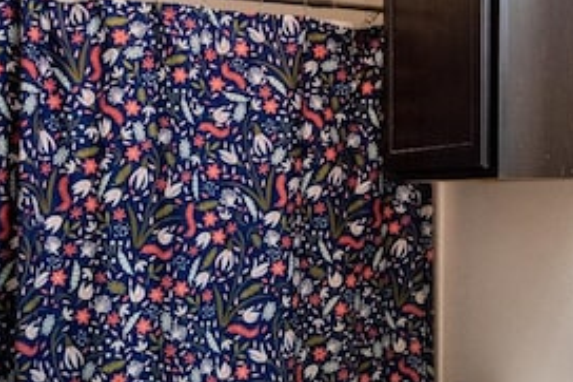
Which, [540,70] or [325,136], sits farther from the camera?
[325,136]

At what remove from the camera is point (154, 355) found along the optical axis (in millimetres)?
2087

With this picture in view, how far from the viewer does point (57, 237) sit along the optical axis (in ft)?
6.65

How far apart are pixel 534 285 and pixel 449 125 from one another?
1.69 feet

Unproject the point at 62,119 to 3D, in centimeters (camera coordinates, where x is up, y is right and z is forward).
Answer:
(18, -56, 206)

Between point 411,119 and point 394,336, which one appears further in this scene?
point 394,336

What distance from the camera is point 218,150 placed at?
2129 mm

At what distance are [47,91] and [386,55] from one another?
87 centimetres

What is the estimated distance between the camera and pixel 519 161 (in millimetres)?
1384

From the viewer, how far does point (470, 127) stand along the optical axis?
146cm

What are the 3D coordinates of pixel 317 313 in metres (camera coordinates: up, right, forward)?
(-0.36, 0.10, 2.20)

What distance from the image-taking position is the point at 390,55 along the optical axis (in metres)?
1.91

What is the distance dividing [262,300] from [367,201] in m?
0.43

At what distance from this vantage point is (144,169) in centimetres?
208

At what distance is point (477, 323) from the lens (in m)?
2.06

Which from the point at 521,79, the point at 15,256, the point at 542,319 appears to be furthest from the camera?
the point at 15,256

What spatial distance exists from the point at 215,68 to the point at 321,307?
0.75 meters

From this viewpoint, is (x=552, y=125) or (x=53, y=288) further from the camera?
(x=53, y=288)

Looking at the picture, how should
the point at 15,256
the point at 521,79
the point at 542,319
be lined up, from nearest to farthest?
the point at 521,79 → the point at 542,319 → the point at 15,256

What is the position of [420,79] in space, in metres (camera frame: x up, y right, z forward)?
(0.26, 0.32, 1.72)

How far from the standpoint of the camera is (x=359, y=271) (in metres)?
2.23

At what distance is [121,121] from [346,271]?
0.75 meters

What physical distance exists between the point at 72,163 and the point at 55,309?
1.23 ft
